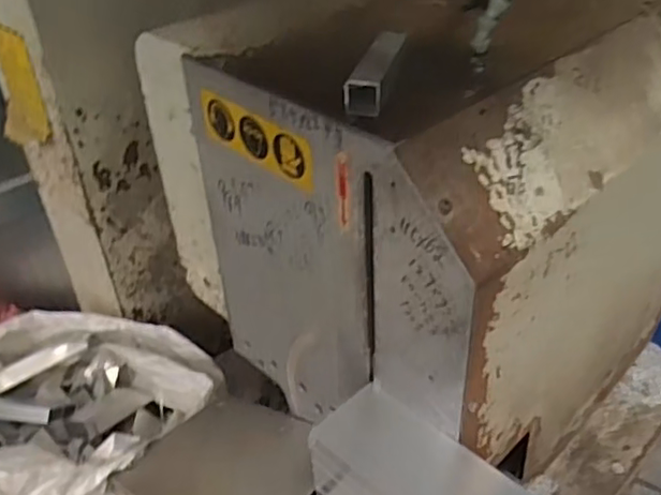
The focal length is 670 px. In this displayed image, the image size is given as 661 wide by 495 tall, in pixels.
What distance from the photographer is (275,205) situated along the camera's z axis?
616 mm

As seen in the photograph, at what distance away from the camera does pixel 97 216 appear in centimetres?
102.9

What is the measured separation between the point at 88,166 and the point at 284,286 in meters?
0.454

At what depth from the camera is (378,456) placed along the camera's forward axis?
596 millimetres

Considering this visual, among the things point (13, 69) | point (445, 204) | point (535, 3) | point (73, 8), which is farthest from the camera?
point (13, 69)

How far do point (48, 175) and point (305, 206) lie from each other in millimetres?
652

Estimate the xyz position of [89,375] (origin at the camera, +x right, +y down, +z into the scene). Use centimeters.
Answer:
(-38.8, 20.7, 110.9)

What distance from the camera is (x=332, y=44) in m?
0.628

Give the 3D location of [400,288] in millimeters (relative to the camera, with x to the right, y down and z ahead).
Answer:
(56, 33, 534)

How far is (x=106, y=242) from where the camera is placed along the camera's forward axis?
105.8 cm

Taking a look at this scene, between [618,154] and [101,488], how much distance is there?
692mm

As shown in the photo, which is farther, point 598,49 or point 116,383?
point 116,383

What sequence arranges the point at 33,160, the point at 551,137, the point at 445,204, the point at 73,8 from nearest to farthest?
the point at 445,204 → the point at 551,137 → the point at 73,8 → the point at 33,160

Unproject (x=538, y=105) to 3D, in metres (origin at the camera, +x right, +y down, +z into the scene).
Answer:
(0.174, -0.119, 0.554)

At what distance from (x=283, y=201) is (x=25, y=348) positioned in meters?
0.716

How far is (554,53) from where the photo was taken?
0.584m

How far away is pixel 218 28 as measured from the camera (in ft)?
2.233

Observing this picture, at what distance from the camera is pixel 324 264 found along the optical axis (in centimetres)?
60.5

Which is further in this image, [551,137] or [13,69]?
[13,69]

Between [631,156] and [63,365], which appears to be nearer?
[631,156]

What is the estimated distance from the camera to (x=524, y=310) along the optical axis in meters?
0.550

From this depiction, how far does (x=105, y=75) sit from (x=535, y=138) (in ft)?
2.099

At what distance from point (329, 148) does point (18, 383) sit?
788mm
